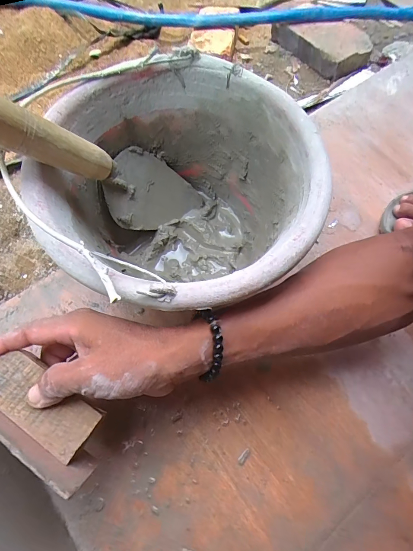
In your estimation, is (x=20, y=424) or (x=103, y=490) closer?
(x=20, y=424)

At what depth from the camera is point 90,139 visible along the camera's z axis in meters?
0.320

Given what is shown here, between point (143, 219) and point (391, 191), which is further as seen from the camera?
point (391, 191)

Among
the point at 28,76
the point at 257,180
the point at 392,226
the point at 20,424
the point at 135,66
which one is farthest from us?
the point at 28,76

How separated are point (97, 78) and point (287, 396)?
0.371m

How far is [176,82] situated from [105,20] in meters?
0.386

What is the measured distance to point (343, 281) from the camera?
27.2 centimetres

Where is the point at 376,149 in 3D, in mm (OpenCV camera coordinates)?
(245, -181, 470)

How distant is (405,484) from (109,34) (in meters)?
0.748

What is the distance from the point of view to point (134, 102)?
33.2 cm

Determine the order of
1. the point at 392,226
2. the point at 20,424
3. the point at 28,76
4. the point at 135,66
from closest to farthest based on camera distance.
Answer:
the point at 20,424 → the point at 135,66 → the point at 392,226 → the point at 28,76

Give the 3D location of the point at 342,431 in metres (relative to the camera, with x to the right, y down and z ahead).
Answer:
(0.143, 0.164, 0.342)

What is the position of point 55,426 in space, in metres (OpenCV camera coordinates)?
(-0.110, 0.111, 0.239)

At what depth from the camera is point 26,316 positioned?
1.237 feet

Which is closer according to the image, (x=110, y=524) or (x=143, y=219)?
(x=110, y=524)

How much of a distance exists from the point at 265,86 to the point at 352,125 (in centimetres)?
25.0

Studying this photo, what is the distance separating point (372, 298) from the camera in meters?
0.271

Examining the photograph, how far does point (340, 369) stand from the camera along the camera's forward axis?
0.366m

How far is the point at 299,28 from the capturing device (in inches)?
22.90

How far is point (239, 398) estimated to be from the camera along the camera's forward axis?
351mm

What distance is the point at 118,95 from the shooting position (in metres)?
0.319

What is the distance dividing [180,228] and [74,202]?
13.6 centimetres

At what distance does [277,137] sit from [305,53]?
38.7 cm
